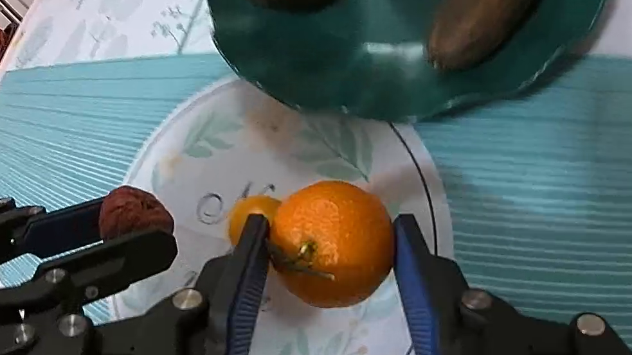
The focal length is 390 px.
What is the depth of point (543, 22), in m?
0.158
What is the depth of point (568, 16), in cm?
14.9
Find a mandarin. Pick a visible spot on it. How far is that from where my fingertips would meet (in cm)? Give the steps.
Where the fingertips would meet: pixel (333, 230), depth ≈ 12.9 cm
Mandarin: pixel (331, 246), depth ≈ 10.7 cm
Ahead = object depth − fingertip depth = 10.7 − 12.9 = -2.2 cm
Right of the fingertips ≈ -0.1 cm
Down from the fingertips ≈ -0.1 cm
Total distance = √(ahead² + right² + down²) = √((-2.2)² + (-0.1)² + (-0.1)²) = 2.2 cm
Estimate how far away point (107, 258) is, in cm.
11.2
